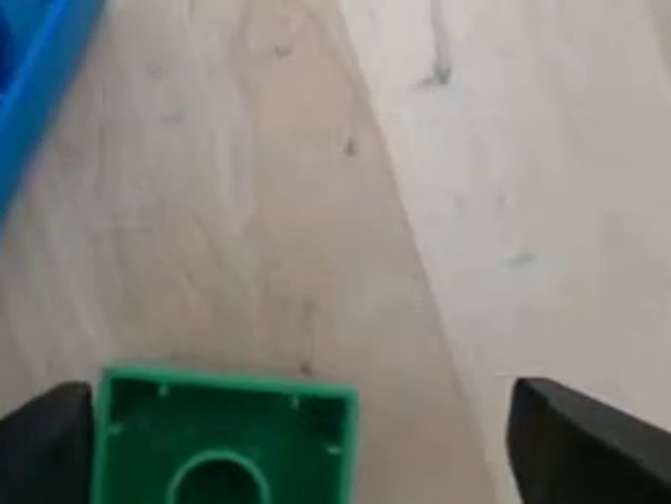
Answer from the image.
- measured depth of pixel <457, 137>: 13.3 centimetres
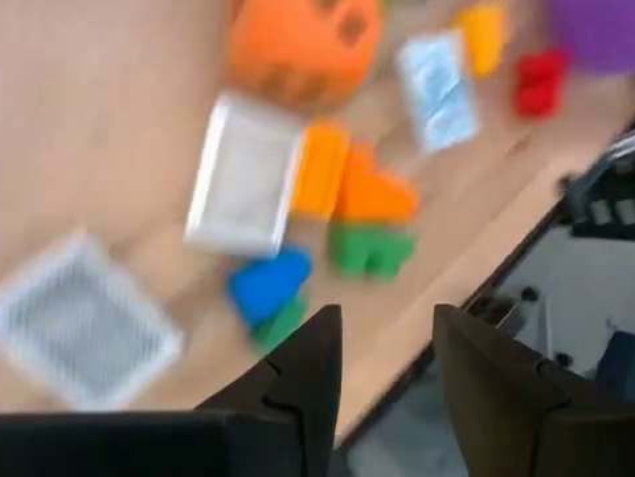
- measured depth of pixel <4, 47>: 24.8 centimetres
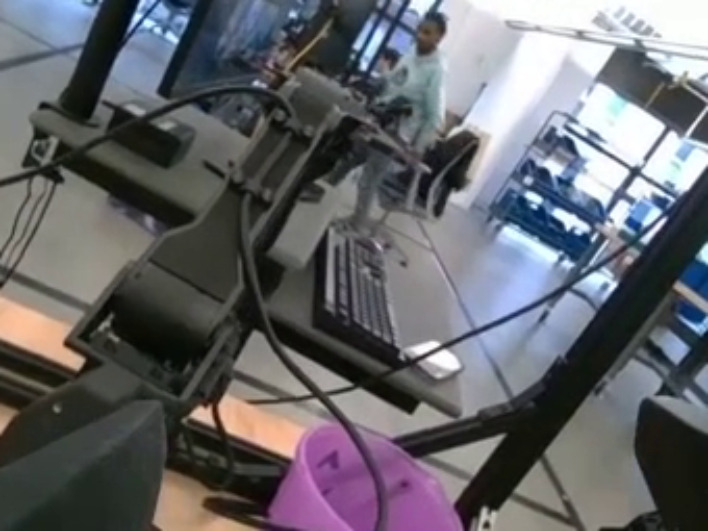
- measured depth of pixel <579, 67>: 529.8 centimetres
